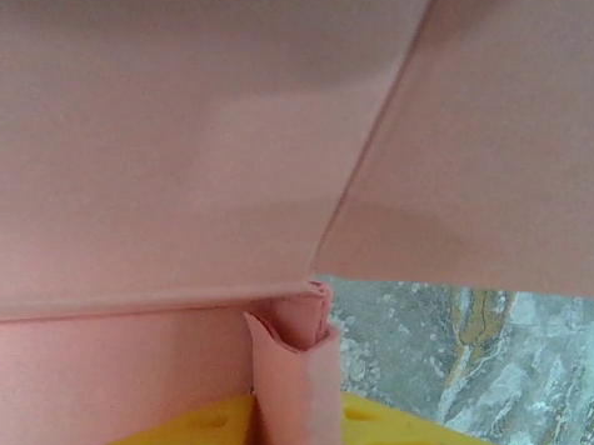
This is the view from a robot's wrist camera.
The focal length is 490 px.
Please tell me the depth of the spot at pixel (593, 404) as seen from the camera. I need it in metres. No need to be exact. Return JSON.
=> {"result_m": 0.12}
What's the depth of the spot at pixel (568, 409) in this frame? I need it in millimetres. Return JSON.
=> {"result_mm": 119}
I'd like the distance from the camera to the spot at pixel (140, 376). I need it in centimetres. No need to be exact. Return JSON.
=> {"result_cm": 10}
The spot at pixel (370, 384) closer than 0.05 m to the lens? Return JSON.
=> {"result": false}
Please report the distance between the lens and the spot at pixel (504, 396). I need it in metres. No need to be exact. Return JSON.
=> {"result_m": 0.11}
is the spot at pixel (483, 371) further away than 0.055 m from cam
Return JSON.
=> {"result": true}
